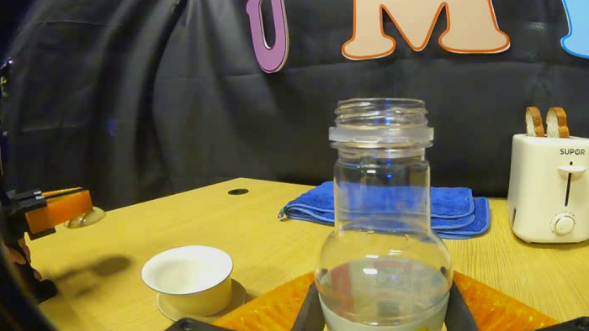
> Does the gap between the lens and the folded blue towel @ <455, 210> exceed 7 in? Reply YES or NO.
YES
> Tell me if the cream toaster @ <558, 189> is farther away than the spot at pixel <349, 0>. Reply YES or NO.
NO
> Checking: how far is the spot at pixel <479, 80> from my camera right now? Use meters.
Around 0.415 m
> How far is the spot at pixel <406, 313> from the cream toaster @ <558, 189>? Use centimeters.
Around 30.0 cm
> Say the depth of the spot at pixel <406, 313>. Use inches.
Around 3.3 in
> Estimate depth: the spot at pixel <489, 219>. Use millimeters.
Around 336 mm
